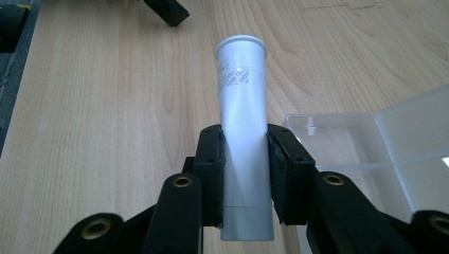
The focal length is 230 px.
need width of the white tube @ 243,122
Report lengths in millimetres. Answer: Best guess: 16mm.
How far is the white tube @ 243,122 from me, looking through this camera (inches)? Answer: It's 3.5in away.
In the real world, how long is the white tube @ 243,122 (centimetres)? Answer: It's 7.9cm long.
